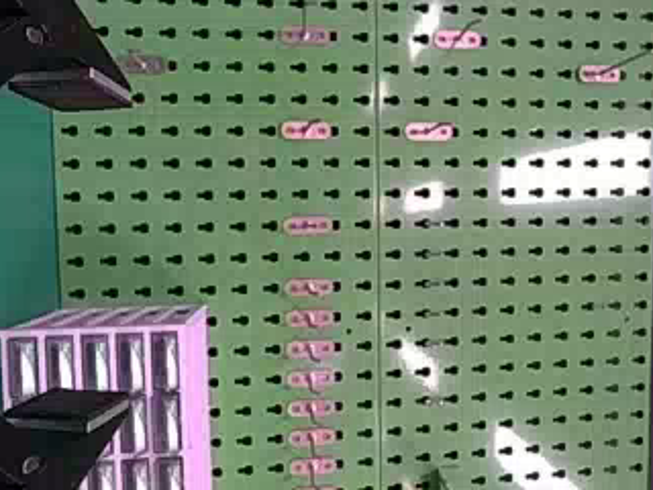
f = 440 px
Q: what depth is the spot at pixel (264, 168) at
Answer in a sentence.
A: The z-distance from the camera to the spot at pixel (264, 168) is 68 cm.
Q: what depth is the spot at pixel (182, 454) at
Answer in a sentence.
A: The z-distance from the camera to the spot at pixel (182, 454) is 54 cm.
Q: what depth is the spot at pixel (647, 231) at
Answer in a sentence.
A: The z-distance from the camera to the spot at pixel (647, 231) is 74 cm.
Q: what depth is the spot at pixel (107, 288) at
Answer in a sentence.
A: The z-distance from the camera to the spot at pixel (107, 288) is 67 cm.
Q: what depth is the spot at pixel (617, 458) at
Answer in a sentence.
A: The z-distance from the camera to the spot at pixel (617, 458) is 76 cm.
Q: what depth is the spot at pixel (592, 437) at
Answer in a sentence.
A: The z-distance from the camera to the spot at pixel (592, 437) is 75 cm.
Q: How far does the camera sit from the spot at pixel (172, 180)? Answer in a sentence.
A: From where the picture was taken, the spot at pixel (172, 180) is about 67 cm away.
